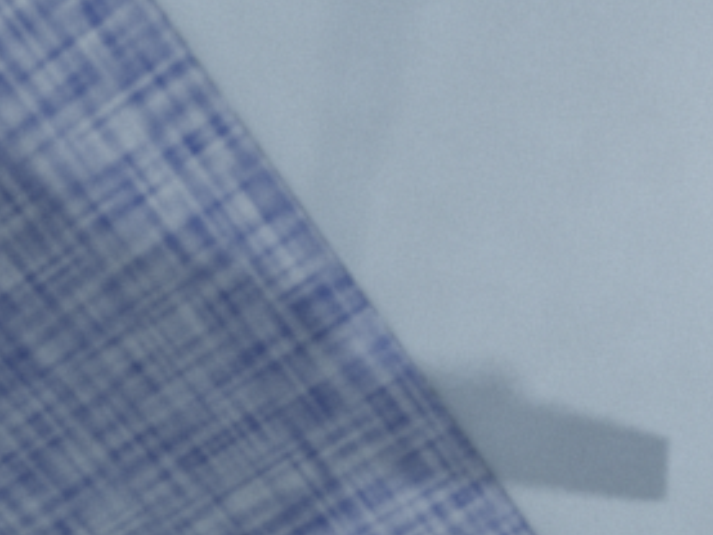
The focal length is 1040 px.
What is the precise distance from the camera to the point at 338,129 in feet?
0.504

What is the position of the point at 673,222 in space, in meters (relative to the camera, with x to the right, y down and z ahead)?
(0.046, -0.007, 0.150)

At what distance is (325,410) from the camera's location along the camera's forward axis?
16.2 centimetres

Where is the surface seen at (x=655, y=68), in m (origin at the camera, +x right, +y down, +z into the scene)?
(0.042, -0.028, 0.146)

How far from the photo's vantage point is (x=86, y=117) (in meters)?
0.157

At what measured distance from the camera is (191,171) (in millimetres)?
156

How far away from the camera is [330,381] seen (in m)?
0.161

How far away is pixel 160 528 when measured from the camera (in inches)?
6.73

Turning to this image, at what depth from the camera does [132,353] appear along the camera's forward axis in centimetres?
16.4

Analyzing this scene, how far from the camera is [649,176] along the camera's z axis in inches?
5.87

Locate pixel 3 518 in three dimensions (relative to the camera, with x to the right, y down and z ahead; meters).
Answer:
(-0.057, 0.041, 0.174)

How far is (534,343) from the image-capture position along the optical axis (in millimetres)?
157
